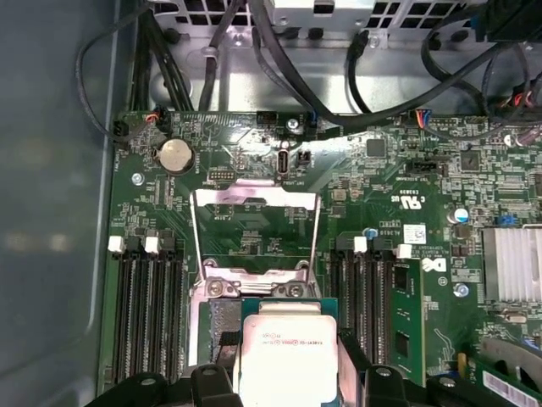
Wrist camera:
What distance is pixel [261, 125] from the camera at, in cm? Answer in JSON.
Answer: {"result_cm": 21.0}
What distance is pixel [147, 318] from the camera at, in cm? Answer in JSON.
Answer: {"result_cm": 19.5}
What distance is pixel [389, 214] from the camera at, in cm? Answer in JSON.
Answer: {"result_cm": 20.3}
